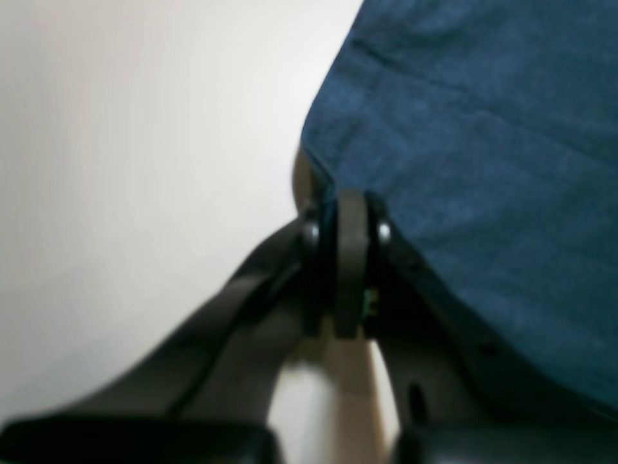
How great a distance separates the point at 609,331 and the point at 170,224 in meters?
0.15

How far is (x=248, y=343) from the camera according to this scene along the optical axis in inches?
2.79

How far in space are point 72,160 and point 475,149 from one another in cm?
13.9

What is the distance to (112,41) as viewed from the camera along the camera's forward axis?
0.441 feet

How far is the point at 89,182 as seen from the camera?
12.4 centimetres

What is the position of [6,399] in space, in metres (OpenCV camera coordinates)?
(-0.092, 0.051, 0.112)

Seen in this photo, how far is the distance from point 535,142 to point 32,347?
180 millimetres

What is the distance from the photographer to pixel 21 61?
137 millimetres

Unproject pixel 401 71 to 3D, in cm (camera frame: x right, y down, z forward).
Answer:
(3.3, -5.7, 12.2)

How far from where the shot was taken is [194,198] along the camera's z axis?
119 mm

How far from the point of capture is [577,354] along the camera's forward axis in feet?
0.34

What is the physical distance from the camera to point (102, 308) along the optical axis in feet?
0.38

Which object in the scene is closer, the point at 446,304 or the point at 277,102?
the point at 446,304

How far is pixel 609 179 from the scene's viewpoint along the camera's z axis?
11.4cm

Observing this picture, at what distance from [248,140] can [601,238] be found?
0.12 meters

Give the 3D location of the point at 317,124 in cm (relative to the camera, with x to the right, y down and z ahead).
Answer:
(0.3, -3.7, 12.0)

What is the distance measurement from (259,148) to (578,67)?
120 mm

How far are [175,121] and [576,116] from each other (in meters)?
0.14

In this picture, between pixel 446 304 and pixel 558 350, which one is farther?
pixel 558 350

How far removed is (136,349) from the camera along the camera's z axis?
111 millimetres
